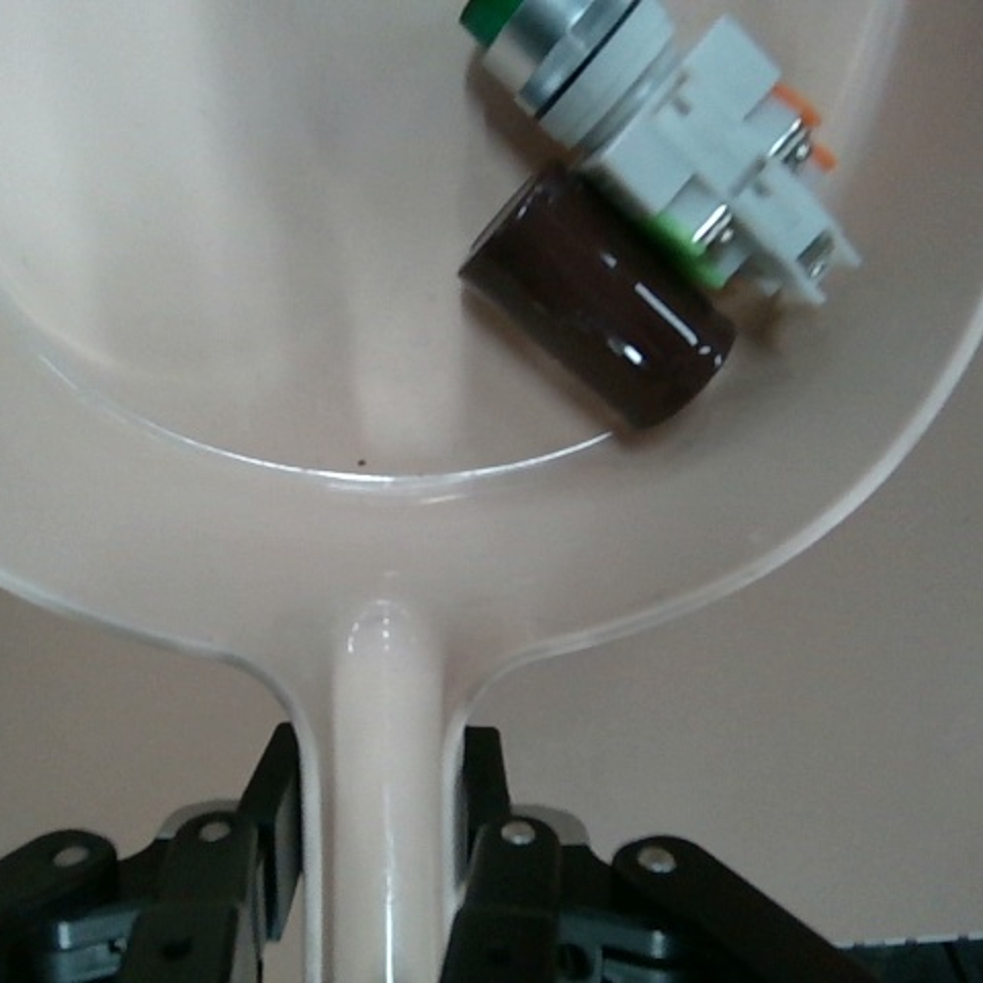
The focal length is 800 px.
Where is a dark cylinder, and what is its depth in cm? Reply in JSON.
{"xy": [603, 328], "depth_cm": 17.3}
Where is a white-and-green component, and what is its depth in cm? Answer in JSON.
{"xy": [674, 123], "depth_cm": 16.2}
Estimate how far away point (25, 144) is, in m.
0.170
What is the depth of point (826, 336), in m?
0.169
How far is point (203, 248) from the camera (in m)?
0.180
